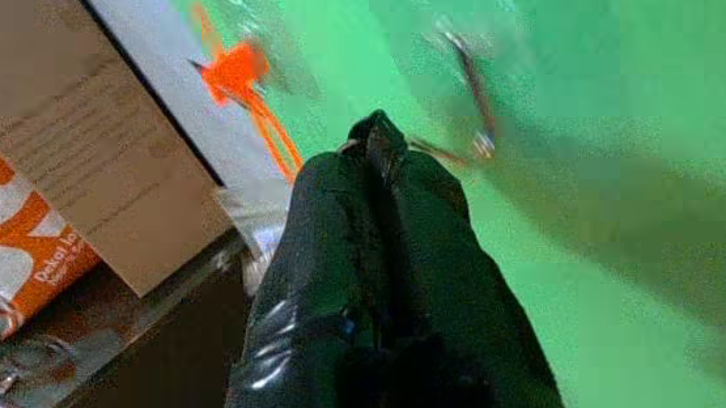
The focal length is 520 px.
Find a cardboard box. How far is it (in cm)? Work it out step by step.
Position in the image: (8, 46)
Endpoints: (12, 166), (135, 76)
Apparent span = √((135 − 12)² + (166 − 76)²) = 152 px
True span ≈ 15.8 cm
Depth = focal length × true span / apparent span = 520 × 15.8 / 152 = 54.1 cm
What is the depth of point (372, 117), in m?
0.10
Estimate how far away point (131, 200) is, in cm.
60.7
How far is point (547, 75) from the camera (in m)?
0.09
